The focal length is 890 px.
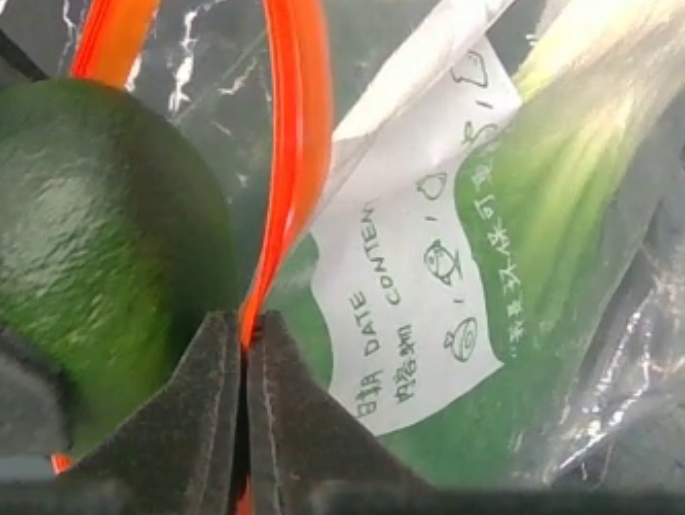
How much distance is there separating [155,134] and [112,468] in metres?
0.071

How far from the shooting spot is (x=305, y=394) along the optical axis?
10.7 cm

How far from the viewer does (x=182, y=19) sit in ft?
1.453

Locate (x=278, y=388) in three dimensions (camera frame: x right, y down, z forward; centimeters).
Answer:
(-0.8, 1.6, 10.9)

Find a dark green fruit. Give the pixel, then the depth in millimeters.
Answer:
(75, 246), 130 millimeters

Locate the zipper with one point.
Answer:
[297, 19]

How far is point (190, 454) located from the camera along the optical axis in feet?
0.287

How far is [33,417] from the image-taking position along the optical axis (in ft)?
0.423

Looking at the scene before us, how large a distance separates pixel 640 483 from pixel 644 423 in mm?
25

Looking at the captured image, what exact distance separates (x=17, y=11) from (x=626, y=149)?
0.342m

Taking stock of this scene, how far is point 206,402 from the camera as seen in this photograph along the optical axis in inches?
4.07

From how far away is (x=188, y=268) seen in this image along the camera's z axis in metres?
0.141

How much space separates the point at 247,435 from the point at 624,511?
0.075 meters

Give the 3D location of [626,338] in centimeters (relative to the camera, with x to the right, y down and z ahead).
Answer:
(10.8, 3.1, 35.7)

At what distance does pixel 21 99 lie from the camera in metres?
0.135

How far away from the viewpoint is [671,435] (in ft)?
1.212

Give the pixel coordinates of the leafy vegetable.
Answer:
[597,58]
